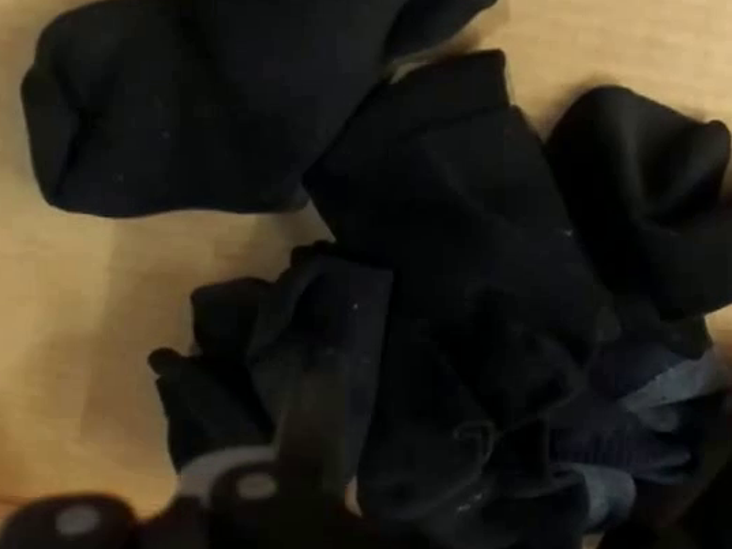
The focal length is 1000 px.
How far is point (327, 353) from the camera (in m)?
0.308
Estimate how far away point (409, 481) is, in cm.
33.2
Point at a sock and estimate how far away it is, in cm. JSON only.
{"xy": [689, 247], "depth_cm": 29.7}
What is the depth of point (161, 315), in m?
0.361
